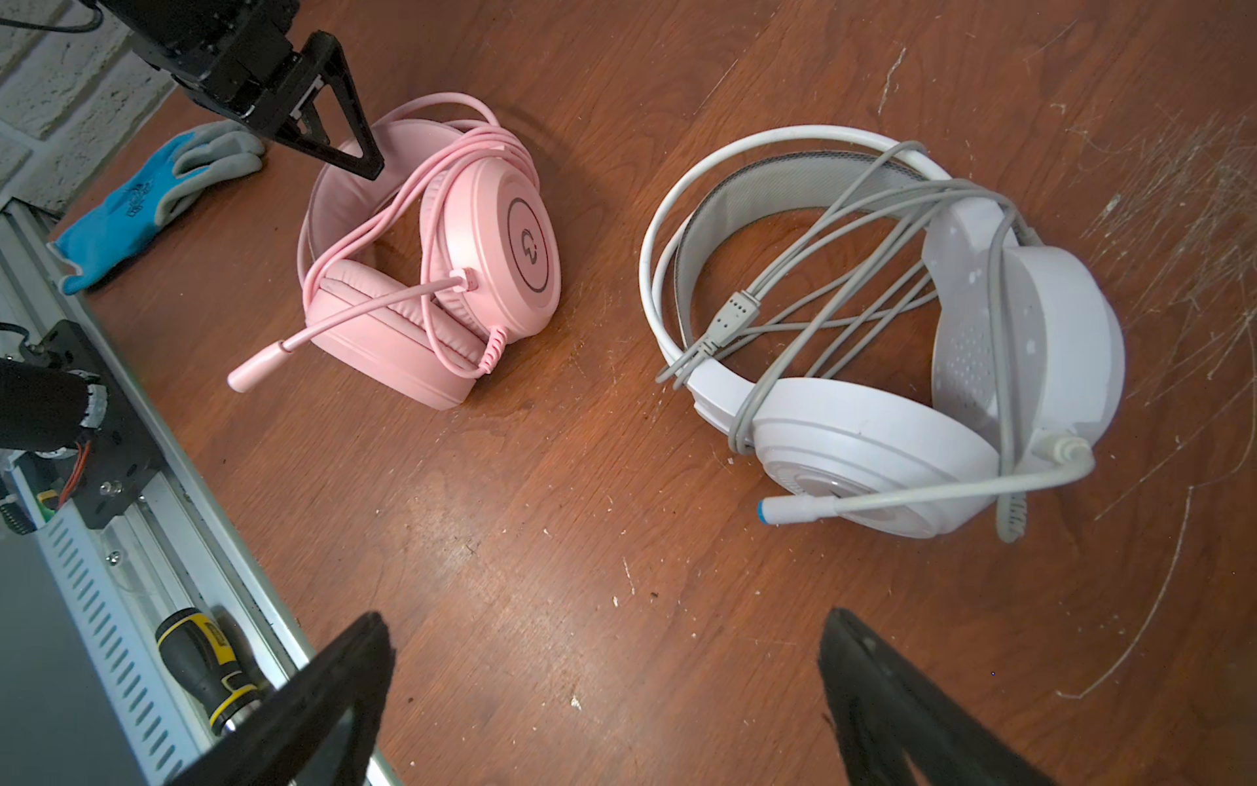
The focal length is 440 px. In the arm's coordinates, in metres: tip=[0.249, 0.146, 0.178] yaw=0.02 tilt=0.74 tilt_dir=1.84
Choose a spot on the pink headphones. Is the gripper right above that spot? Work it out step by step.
Pink headphones: pixel (421, 345)
Where the gripper would land: (665, 549)
Gap right in the picture ≈ -0.116 m
Gap up in the picture ≈ 0.100 m
Picture right, in the arm's axes = (cos(yaw), sin(yaw)) = (cos(0.02), sin(0.02)) = (1.000, 0.020)
Picture up, in the arm's axes = (-sin(yaw), cos(yaw)) = (-0.020, 1.000)
Move = gap right × picture right + gap up × picture up = -0.116 × (1.000, 0.020) + 0.100 × (-0.020, 1.000) = (-0.118, 0.098) m
Target = tip + move = (0.249, 0.146) + (-0.118, 0.098) = (0.131, 0.244) m
Length of the move = √((-0.118)² + 0.098²) = 0.153 m
Lined up (within 0.02 m)? 0.153 ≥ 0.02, so no
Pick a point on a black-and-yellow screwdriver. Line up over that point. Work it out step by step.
Black-and-yellow screwdriver: pixel (198, 656)
Where the gripper would land: (665, 549)
Gap right in the picture ≈ -0.298 m
Gap up in the picture ≈ -0.064 m
Picture right, in the arm's axes = (cos(yaw), sin(yaw)) = (cos(0.02), sin(0.02)) = (1.000, 0.020)
Picture up, in the arm's axes = (-sin(yaw), cos(yaw)) = (-0.020, 1.000)
Move = gap right × picture right + gap up × picture up = -0.298 × (1.000, 0.020) + (-0.064) × (-0.020, 1.000) = (-0.297, -0.070) m
Target = tip + move = (0.249, 0.146) + (-0.297, -0.070) = (-0.048, 0.076) m
Length of the move = √((-0.297)² + (-0.070)²) = 0.305 m
Lined up already (within 0.02 m)? 0.305 ≥ 0.02, so no
